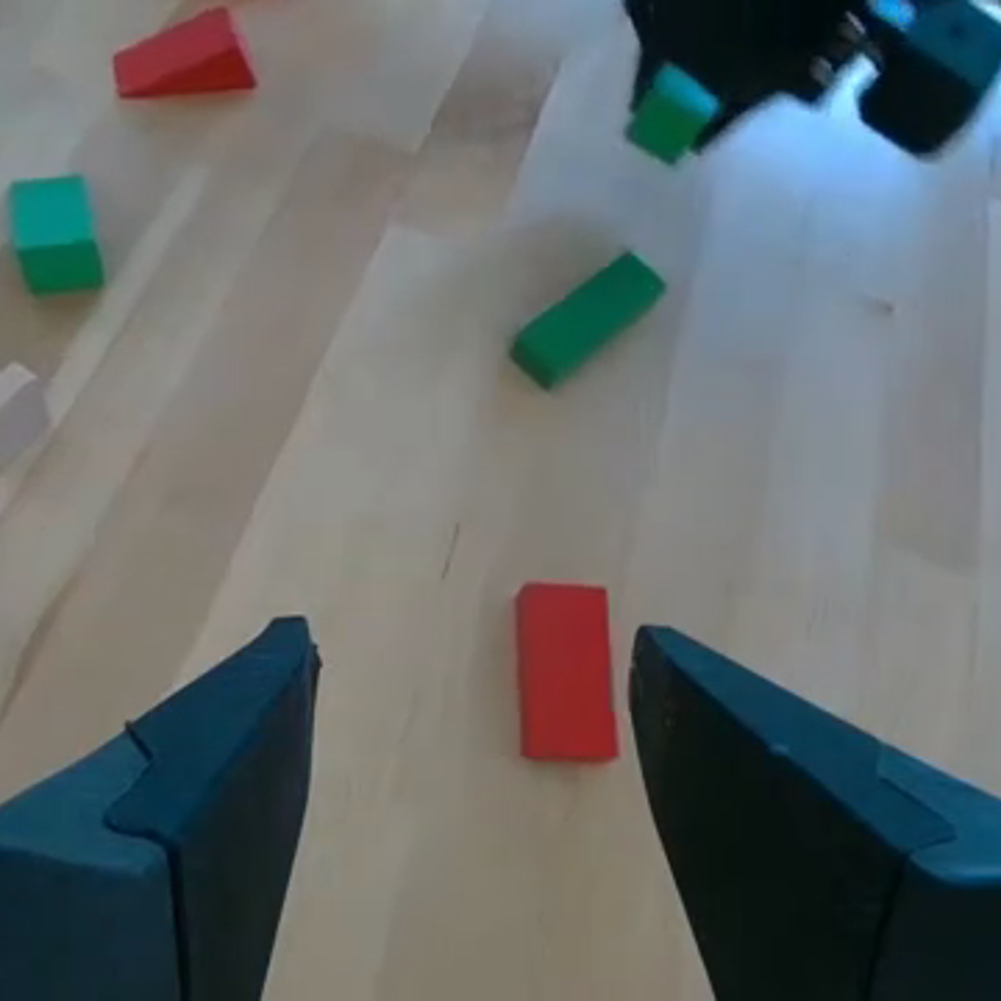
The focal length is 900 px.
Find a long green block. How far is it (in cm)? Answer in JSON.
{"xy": [613, 301], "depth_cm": 39.2}
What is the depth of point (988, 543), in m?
0.379
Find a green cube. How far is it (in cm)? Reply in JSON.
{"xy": [48, 204], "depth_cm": 37.0}
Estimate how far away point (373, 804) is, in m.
0.298
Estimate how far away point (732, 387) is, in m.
0.397
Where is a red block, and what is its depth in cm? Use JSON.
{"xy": [563, 610], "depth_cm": 32.8}
